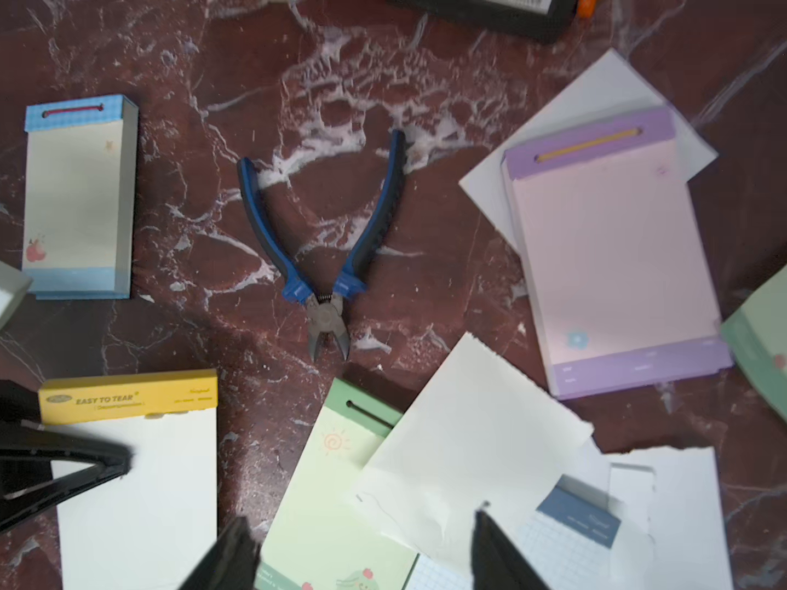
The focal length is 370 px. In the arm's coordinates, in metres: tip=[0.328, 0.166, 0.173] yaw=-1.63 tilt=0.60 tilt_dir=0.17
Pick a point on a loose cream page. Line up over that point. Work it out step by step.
Loose cream page: pixel (463, 449)
Where the gripper would land: (395, 441)
Error right in the picture: about 0.039 m
Error up in the picture: about -0.004 m
Picture right, in the arm's axes = (cos(yaw), sin(yaw)) = (cos(-1.63), sin(-1.63)) = (-0.059, -0.998)
Picture up, in the arm's axes = (-sin(yaw), cos(yaw)) = (0.998, -0.059)
Move = error right * picture right + error up * picture up = 0.039 * (-0.059, -0.998) + (-0.004) * (0.998, -0.059) = (-0.006, -0.039) m
Target = tip + move = (0.328, 0.166) + (-0.006, -0.039) = (0.322, 0.127) m
Distance to move = sqrt((-0.006)^2 + (-0.039)^2) = 0.039 m
Lined up before the move (within 0.02 m)? 0.039 >= 0.02, so no
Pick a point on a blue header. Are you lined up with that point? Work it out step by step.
Blue header: pixel (580, 524)
Where the gripper would land: (395, 441)
Error right in the picture: about 0.105 m
Error up in the picture: about -0.042 m
Picture right, in the arm's axes = (cos(yaw), sin(yaw)) = (cos(-1.63), sin(-1.63)) = (-0.059, -0.998)
Picture up, in the arm's axes = (-sin(yaw), cos(yaw)) = (0.998, -0.059)
Move = error right * picture right + error up * picture up = 0.105 * (-0.059, -0.998) + (-0.042) * (0.998, -0.059) = (-0.048, -0.102) m
Target = tip + move = (0.328, 0.166) + (-0.048, -0.102) = (0.280, 0.064) m
Distance to move = sqrt((-0.048)^2 + (-0.102)^2) = 0.113 m
Lined up (within 0.02 m)? 0.113 >= 0.02, so no
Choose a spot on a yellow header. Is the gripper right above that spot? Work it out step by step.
Yellow header: pixel (130, 397)
Where the gripper would land: (395, 441)
Error right in the picture: about -0.156 m
Error up in the picture: about 0.024 m
Picture right, in the arm's axes = (cos(yaw), sin(yaw)) = (cos(-1.63), sin(-1.63)) = (-0.059, -0.998)
Picture up, in the arm's axes = (-sin(yaw), cos(yaw)) = (0.998, -0.059)
Move = error right * picture right + error up * picture up = -0.156 * (-0.059, -0.998) + 0.024 * (0.998, -0.059) = (0.033, 0.154) m
Target = tip + move = (0.328, 0.166) + (0.033, 0.154) = (0.361, 0.320) m
Distance to move = sqrt(0.033^2 + 0.154^2) = 0.157 m
Lined up (within 0.02 m)? 0.157 >= 0.02, so no
